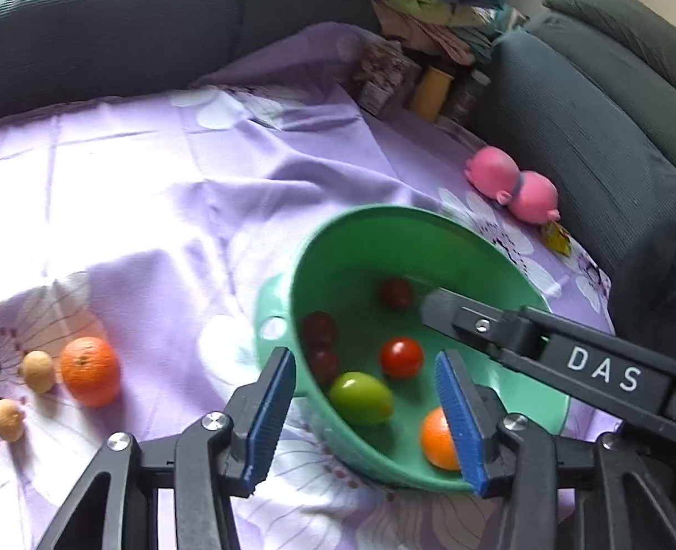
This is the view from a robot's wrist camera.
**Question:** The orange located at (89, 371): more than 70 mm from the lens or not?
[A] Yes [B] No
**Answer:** A

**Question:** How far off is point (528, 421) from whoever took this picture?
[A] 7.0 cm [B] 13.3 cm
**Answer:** A

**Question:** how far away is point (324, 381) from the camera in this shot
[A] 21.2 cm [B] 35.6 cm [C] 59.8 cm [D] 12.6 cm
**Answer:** A

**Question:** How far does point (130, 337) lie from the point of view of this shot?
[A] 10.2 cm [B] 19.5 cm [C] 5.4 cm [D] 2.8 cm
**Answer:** B

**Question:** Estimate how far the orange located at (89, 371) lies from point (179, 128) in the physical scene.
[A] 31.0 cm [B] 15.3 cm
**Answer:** A

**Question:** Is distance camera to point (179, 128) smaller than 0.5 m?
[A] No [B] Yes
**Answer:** B

